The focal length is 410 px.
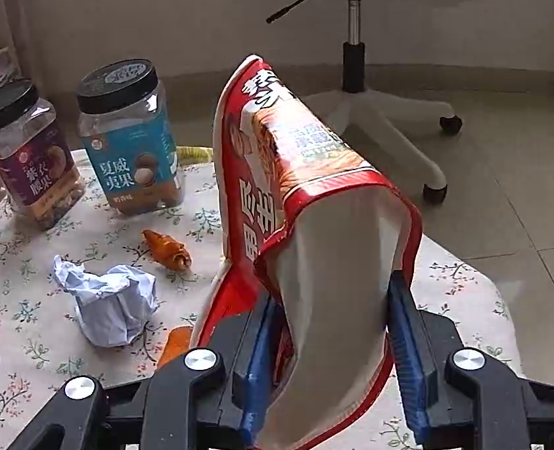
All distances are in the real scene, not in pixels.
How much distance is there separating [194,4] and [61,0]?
1.575 ft

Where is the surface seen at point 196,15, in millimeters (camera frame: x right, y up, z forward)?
(-269, 639, 1127)

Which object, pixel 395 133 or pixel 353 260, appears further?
pixel 395 133

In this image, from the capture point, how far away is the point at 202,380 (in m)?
0.077

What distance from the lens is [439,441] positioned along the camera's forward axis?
6.5 cm

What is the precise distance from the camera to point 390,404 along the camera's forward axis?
27.4cm

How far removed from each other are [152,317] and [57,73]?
1273 mm

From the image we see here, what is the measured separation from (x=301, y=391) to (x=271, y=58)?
126.0 centimetres

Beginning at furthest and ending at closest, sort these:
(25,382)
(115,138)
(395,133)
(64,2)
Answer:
(64,2), (395,133), (115,138), (25,382)

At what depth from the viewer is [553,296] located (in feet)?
1.979

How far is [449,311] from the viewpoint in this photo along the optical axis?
0.327 metres

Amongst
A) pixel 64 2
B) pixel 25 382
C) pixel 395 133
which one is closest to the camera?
pixel 25 382

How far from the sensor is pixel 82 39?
3.807ft

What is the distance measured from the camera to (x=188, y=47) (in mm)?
1202

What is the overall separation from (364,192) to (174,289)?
0.323 m

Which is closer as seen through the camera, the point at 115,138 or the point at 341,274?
the point at 341,274

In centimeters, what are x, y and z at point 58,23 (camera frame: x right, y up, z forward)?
(-77.7, 64.7, 111.4)

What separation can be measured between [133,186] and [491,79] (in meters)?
1.249

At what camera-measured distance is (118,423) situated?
7.1 centimetres

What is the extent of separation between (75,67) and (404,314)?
1473 mm

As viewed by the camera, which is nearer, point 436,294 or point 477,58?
point 436,294

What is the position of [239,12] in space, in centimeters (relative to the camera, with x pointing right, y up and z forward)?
(-13.3, 64.5, 112.2)

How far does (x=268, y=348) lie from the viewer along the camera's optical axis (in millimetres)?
95
